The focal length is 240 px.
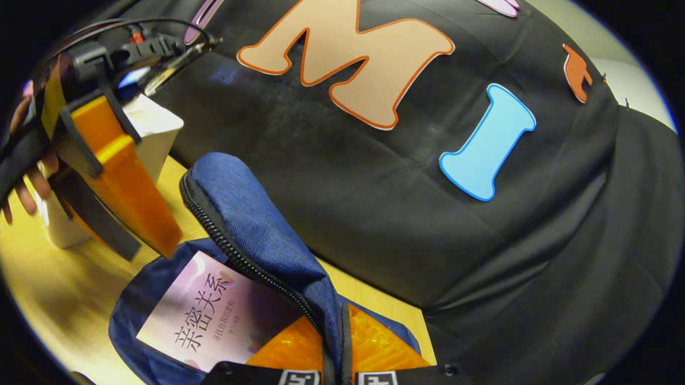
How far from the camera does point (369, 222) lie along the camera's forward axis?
49.5 centimetres

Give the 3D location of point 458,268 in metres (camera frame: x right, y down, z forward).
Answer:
(0.294, 0.211, 0.504)

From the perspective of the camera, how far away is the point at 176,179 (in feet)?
1.518

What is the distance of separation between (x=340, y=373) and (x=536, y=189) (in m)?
0.629

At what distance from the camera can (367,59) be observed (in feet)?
1.249

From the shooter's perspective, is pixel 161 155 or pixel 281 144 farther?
pixel 281 144

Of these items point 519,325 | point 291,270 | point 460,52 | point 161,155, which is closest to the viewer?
point 291,270

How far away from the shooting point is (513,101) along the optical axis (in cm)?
40.0

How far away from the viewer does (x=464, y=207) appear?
467 mm

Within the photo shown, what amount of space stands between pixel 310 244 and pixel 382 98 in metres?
0.394

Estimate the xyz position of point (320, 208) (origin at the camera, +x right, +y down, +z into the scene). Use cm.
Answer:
(-4.7, 3.8, 50.0)

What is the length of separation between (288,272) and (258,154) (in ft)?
1.431

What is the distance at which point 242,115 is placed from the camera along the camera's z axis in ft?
1.514

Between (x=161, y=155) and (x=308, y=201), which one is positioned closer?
(x=161, y=155)

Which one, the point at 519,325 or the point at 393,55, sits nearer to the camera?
the point at 393,55

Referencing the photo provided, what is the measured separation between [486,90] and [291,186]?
50.3cm

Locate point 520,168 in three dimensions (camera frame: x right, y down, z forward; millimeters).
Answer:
(424, -76, 435)

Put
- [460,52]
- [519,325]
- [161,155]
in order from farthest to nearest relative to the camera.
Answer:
[519,325] → [460,52] → [161,155]

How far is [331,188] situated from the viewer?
0.485 m

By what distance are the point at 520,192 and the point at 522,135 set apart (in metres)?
0.159

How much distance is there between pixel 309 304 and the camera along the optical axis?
0.104 meters

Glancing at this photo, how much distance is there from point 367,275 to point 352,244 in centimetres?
10.5

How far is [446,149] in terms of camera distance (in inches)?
17.35
